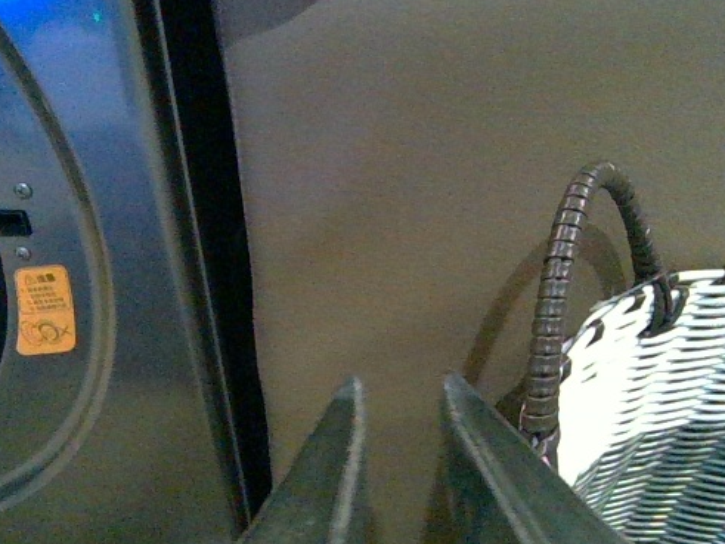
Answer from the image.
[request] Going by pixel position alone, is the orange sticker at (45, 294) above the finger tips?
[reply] Yes.
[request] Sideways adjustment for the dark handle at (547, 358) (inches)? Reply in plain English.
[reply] The lateral move that lines the hand up with the dark handle at (547, 358) is 2.4 in to the right.
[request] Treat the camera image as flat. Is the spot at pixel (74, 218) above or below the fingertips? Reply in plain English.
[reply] The spot at pixel (74, 218) appears above the fingertips in the camera image.
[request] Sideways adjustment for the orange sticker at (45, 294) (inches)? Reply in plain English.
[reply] The lateral move that lines the hand up with the orange sticker at (45, 294) is 6.7 in to the left.
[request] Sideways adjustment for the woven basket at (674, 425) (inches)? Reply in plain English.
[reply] The lateral move that lines the hand up with the woven basket at (674, 425) is 7.5 in to the right.
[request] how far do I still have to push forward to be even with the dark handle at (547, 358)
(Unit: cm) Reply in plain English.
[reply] Along the tool axis, the dark handle at (547, 358) sits beyond the tool tip by 7.5 cm.
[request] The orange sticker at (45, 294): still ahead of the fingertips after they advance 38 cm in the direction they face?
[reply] No
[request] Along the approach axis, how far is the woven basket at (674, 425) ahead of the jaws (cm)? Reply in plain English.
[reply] The approach-axis offset between the TCP and the woven basket at (674, 425) is 17.3 cm.
